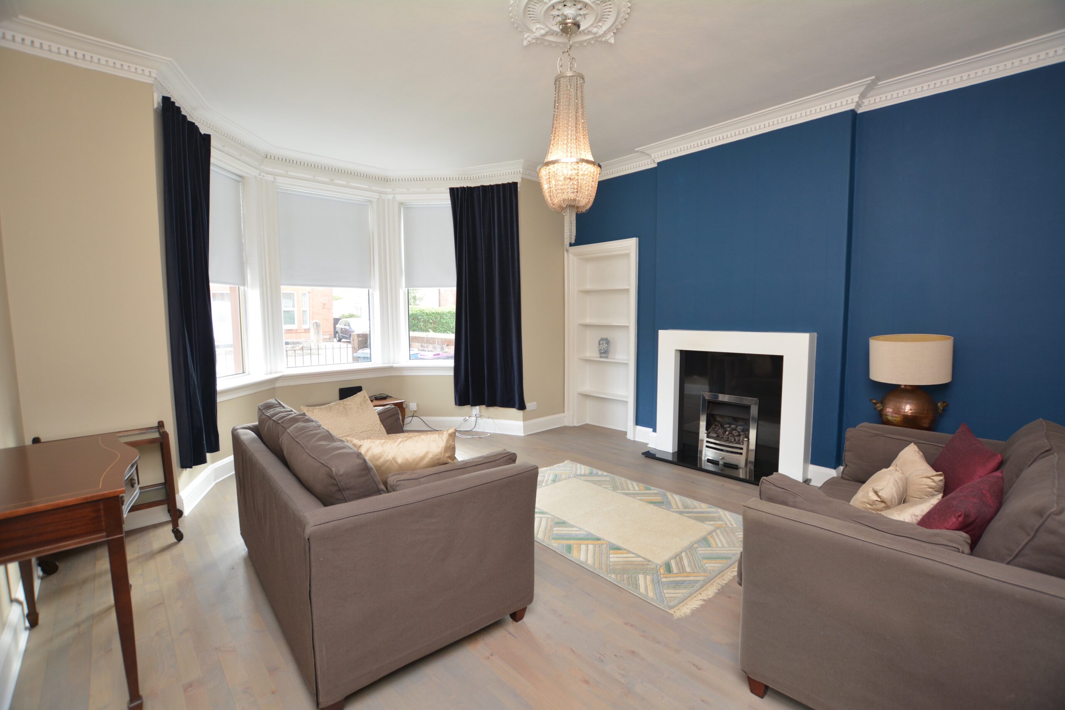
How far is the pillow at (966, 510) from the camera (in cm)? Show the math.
Opposite edges: (918, 524), (1002, 472)
True size ≈ 33.9 cm
Size in pixels = √((1002 − 918)² + (524 − 472)²) = 99 px
Focal length ≈ 440 px
Distance = focal length × true size ÷ size in pixels = 440 × 33.9 ÷ 99 = 150.7 cm
